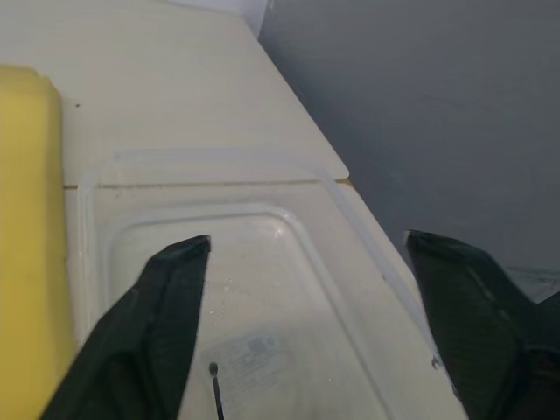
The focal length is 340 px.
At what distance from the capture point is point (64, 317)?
0.167m

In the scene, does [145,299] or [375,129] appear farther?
[375,129]

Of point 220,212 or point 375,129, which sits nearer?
point 220,212

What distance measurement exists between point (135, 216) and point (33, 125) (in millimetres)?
108

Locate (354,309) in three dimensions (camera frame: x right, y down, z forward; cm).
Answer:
(5.2, 6.9, 23.6)

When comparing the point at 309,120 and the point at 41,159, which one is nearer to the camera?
the point at 41,159

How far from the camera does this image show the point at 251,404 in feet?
0.561

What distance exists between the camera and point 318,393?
0.613 ft

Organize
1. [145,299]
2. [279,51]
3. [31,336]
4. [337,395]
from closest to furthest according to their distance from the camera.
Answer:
[145,299] < [31,336] < [337,395] < [279,51]

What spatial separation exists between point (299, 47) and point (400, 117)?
0.211 metres

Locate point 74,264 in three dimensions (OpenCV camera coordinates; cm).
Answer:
(-11.3, 3.1, 18.8)

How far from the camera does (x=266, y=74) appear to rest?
485 mm

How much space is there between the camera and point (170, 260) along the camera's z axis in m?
0.079

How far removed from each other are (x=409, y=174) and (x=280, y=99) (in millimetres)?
191

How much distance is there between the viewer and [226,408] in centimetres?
16.6

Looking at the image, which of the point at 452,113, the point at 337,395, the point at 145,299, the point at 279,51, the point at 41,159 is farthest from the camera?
the point at 279,51

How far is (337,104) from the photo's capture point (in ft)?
1.443

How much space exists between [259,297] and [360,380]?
0.254 feet

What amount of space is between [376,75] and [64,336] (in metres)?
0.371

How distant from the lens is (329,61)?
0.442m

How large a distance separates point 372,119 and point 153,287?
1.226 feet

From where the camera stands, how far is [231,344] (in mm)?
188

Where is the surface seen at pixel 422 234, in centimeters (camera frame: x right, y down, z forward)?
(4.1, 0.7, 9.8)
